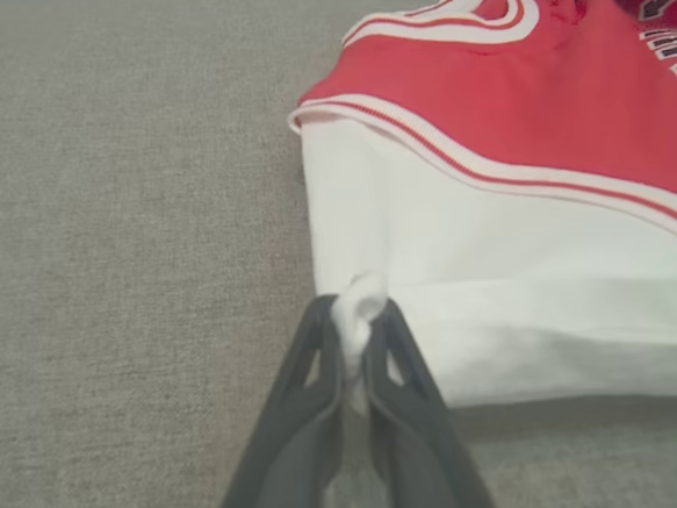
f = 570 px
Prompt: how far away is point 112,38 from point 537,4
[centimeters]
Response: About 20.0 centimetres.

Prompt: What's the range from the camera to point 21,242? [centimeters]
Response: About 17.3 centimetres.

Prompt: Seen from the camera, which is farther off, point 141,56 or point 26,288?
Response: Point 141,56.

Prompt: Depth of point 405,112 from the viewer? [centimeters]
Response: About 18.2 centimetres.

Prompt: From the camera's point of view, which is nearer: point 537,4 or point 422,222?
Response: Point 422,222.

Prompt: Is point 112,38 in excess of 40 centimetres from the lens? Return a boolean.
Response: False

